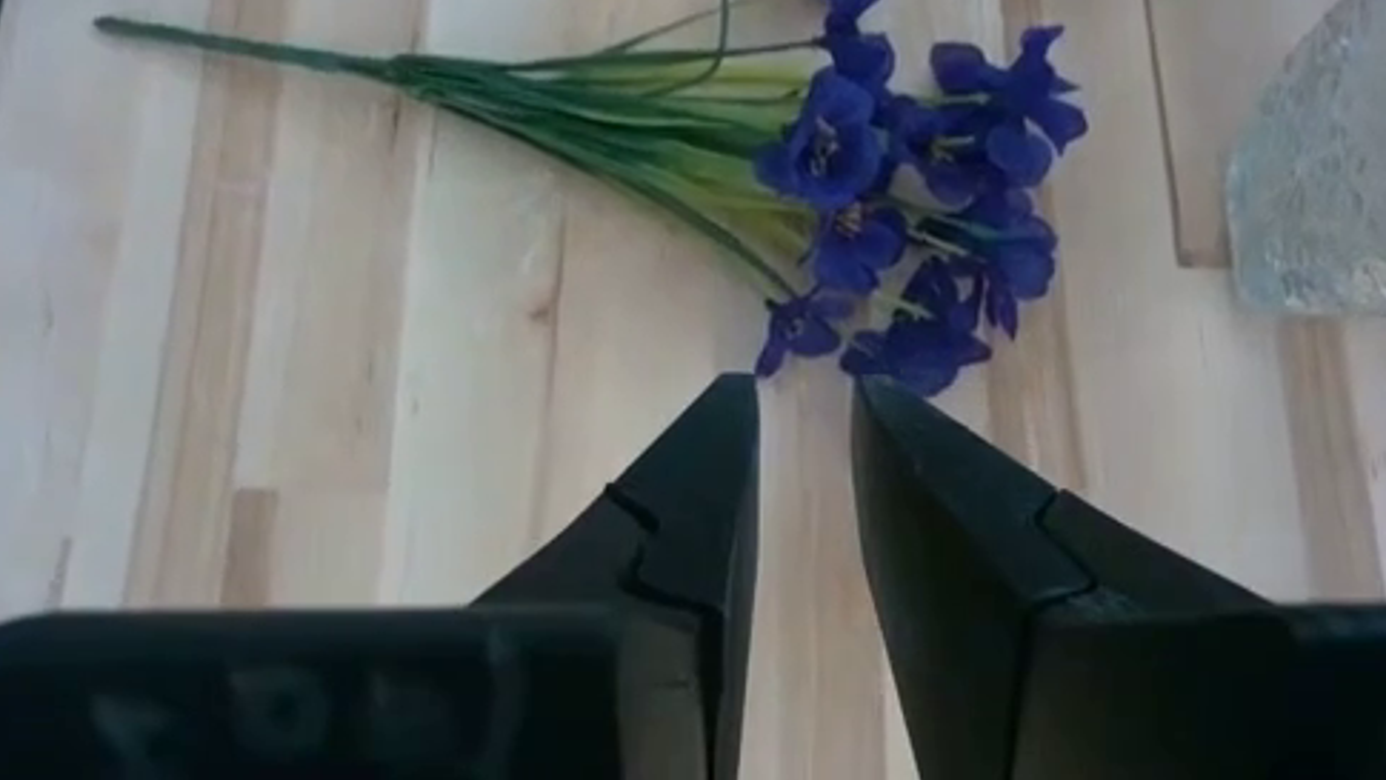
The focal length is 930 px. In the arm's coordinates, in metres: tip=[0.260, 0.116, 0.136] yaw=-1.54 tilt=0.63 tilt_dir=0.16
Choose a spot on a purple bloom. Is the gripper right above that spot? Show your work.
Purple bloom: at (818, 167)
Where the gripper would land: (826, 474)
Offset right in the image ≈ 0.000 m
Offset up in the image ≈ 0.067 m
Image right, in the arm's axes = (cos(yaw), sin(yaw)) = (cos(-1.54), sin(-1.54)) = (0.031, -1.000)
Image up, in the arm's axes = (-sin(yaw), cos(yaw)) = (1.000, 0.031)
Move = offset right × image right + offset up × image up = 0.000 × (0.031, -1.000) + 0.067 × (1.000, 0.031) = (0.067, 0.002) m
Target = tip + move = (0.260, 0.116) + (0.067, 0.002) = (0.327, 0.118) m
Distance to move = √(0.067² + 0.002²) = 0.067 m
Lined up (within 0.02 m)? 0.067 ≥ 0.02, so no
